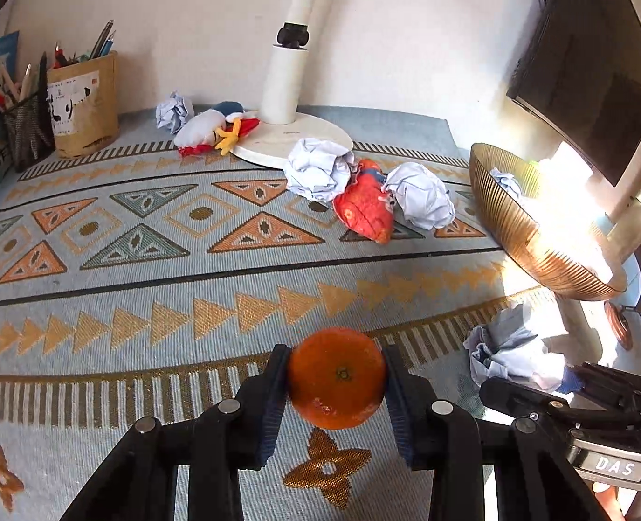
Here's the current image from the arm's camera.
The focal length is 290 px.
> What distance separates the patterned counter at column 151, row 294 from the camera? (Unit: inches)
6.0 inches
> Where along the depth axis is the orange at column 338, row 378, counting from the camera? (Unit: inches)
3.6 inches
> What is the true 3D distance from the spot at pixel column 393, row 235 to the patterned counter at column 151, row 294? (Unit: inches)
7.6 inches
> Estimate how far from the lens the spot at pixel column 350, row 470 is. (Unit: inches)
4.4 inches
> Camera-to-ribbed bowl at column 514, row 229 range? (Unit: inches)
8.6 inches
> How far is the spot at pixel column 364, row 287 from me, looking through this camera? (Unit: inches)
7.7 inches
